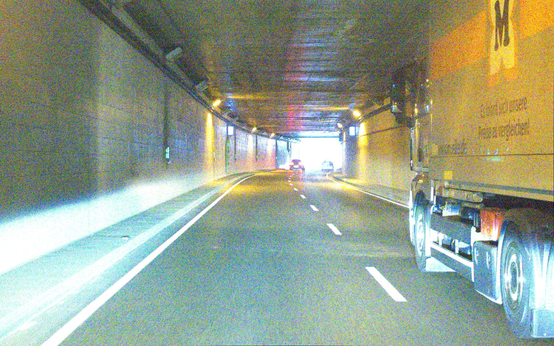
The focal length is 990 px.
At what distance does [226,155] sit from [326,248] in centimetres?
4064

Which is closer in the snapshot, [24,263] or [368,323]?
[368,323]

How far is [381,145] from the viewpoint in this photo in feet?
184

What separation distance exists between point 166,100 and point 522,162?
61.3 ft

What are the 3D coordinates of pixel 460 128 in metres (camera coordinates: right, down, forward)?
(2.01, -0.44, 10.73)

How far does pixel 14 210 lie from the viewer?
11.0 m

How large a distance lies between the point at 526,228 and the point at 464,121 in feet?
8.08

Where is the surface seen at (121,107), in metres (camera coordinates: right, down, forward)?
(-2.89, -1.16, 18.63)

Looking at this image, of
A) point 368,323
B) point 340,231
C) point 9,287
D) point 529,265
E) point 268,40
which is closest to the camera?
point 529,265

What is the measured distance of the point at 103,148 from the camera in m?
16.7

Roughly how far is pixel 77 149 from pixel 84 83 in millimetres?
1077

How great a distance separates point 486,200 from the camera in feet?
32.9

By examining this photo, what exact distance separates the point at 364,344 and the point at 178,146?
69.4 feet

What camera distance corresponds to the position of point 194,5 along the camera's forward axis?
66.6ft

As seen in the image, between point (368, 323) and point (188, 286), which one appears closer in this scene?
point (368, 323)

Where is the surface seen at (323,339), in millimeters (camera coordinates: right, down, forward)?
(405, 1413, 8283)

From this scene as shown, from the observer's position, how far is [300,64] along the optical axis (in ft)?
109

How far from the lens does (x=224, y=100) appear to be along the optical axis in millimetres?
51025

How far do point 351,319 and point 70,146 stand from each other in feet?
20.0

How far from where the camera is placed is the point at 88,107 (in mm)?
15299

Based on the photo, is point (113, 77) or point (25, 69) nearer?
point (25, 69)

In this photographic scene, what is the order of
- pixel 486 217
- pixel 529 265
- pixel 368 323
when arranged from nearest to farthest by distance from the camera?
pixel 529 265, pixel 368 323, pixel 486 217

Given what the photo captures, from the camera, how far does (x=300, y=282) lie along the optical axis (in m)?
11.9
